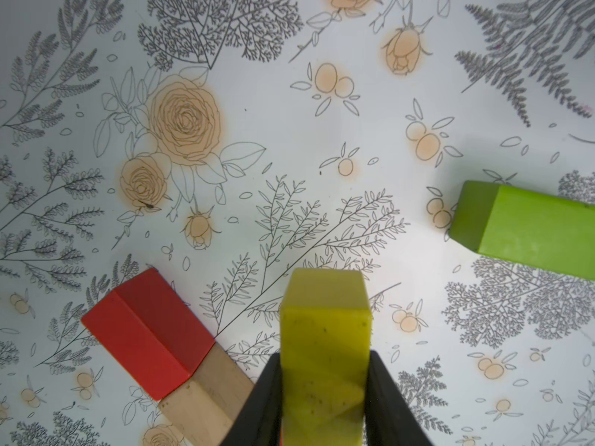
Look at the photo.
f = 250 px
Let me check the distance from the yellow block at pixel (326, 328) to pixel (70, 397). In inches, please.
Roughly 8.7 in.
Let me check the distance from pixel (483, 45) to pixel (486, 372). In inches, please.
Roughly 6.7 in.
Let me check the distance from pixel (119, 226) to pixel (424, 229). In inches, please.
Roughly 6.9 in.
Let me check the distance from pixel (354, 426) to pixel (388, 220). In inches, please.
Roughly 3.5 in.
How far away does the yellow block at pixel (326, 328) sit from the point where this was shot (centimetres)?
7.5 cm.
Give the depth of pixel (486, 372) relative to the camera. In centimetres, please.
Estimated at 14.3 cm.
